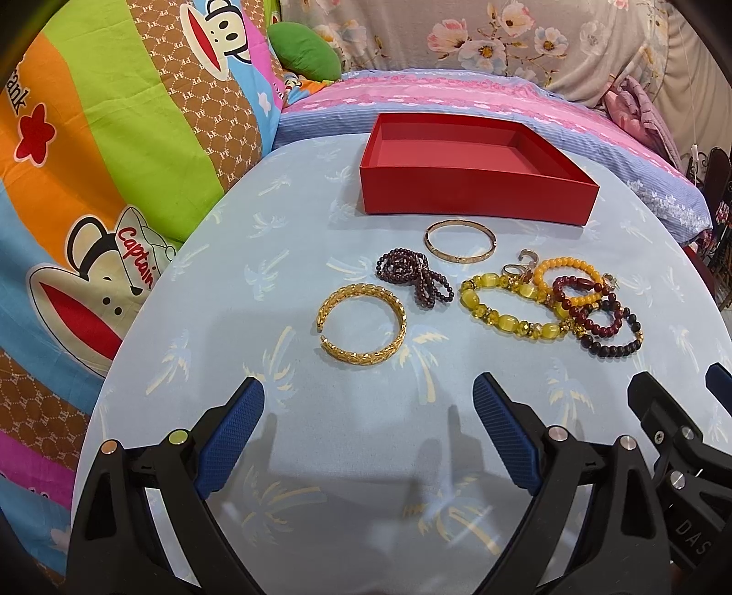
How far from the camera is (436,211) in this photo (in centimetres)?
24.9

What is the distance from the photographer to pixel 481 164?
0.327 m

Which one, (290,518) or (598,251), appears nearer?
(290,518)

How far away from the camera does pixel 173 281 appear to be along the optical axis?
228 millimetres

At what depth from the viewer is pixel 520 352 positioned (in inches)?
6.08

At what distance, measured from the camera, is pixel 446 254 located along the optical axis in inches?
8.51

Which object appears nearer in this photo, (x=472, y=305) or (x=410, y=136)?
(x=472, y=305)

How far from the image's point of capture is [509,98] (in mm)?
611

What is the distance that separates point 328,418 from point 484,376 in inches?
3.30

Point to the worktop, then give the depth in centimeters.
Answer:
(366, 458), 12.5 centimeters

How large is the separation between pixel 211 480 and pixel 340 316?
0.444ft

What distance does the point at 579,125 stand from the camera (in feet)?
1.557

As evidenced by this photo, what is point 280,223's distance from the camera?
10.55 inches

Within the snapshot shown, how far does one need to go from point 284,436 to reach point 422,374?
3.34 inches

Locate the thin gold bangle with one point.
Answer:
(460, 246)

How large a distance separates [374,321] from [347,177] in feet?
0.707

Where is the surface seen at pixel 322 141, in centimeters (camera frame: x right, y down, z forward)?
(-7.8, -27.5, 44.0)

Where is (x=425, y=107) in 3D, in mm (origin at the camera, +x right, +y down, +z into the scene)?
(117, -376, 457)

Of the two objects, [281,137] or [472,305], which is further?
[281,137]
